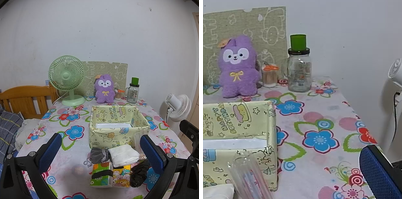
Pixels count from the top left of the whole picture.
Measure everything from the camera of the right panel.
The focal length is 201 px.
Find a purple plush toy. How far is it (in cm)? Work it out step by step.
Location: (238, 67)
Edge pixels: (219, 67), (256, 65)
Span in the image = sqrt((256 - 219)**2 + (67 - 65)**2) = 37 px
Actual span ~ 13.0 cm
Distance from the camera = focal length * actual span / span in the image = 201 * 13.0 / 37 = 70.6 cm
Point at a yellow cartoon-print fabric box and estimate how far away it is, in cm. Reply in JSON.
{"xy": [226, 124], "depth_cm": 41.5}
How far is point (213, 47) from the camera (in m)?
0.738
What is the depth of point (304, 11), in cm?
70.4
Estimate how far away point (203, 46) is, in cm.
73.3
